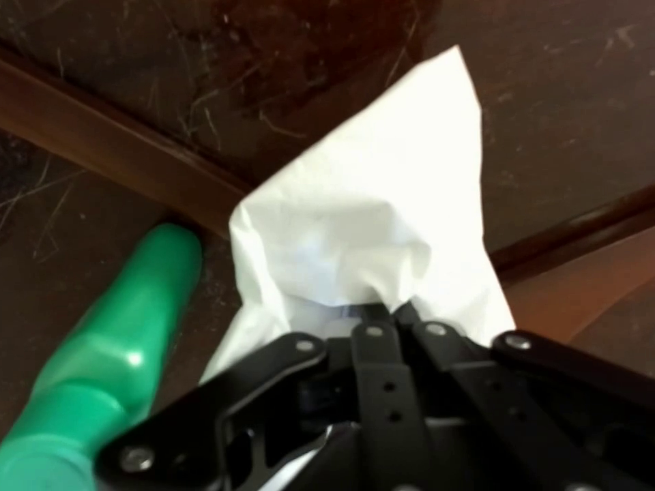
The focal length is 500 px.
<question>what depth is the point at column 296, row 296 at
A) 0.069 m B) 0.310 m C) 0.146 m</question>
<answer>C</answer>
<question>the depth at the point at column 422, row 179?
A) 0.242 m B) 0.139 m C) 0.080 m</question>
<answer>B</answer>
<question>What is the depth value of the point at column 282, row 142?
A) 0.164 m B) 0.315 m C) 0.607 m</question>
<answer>A</answer>
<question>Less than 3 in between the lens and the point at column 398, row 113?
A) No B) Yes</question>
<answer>A</answer>
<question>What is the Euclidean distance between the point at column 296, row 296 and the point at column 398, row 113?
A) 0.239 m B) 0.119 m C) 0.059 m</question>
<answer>C</answer>
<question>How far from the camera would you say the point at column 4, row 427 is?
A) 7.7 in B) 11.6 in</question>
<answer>A</answer>
